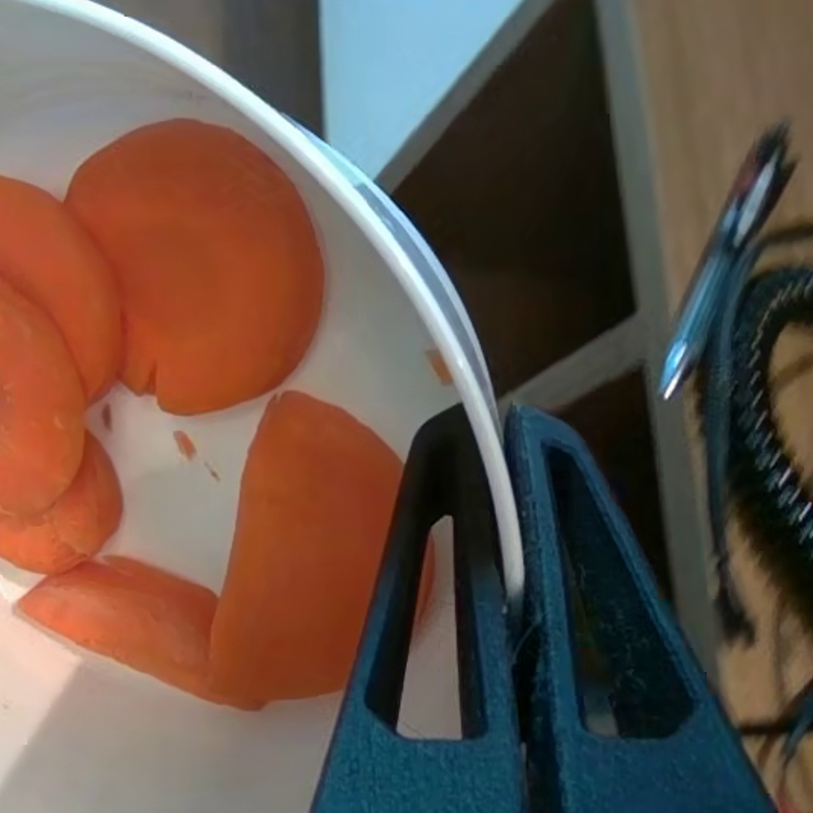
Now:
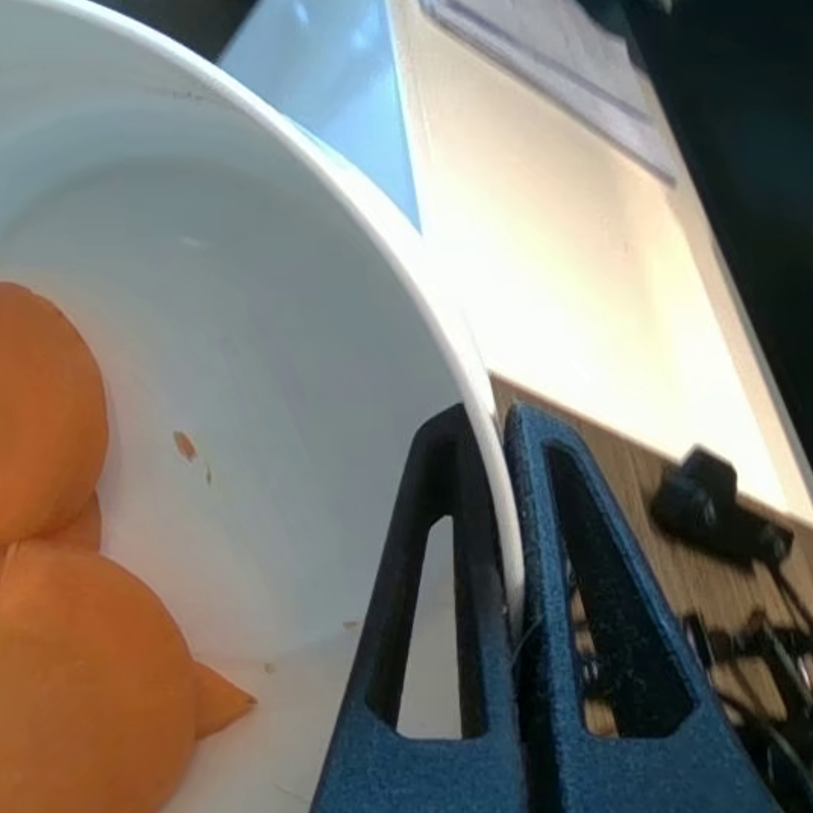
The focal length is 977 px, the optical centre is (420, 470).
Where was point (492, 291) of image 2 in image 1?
out of view
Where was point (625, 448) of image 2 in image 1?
out of view
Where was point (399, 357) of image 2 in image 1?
moved
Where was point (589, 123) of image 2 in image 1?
out of view
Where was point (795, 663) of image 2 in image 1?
out of view
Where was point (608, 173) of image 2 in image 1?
out of view
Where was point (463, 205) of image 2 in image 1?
out of view
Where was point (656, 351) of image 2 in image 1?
out of view
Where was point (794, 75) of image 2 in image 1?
out of view
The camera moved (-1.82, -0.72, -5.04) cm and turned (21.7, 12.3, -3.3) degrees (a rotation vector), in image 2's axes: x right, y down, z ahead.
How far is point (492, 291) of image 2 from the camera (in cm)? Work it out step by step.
Match in image 1: out of view, so can't triangulate
Depth ≈ 62.6 cm
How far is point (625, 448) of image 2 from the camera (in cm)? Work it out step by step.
Match in image 1: out of view, so can't triangulate
Depth ≈ 61.8 cm
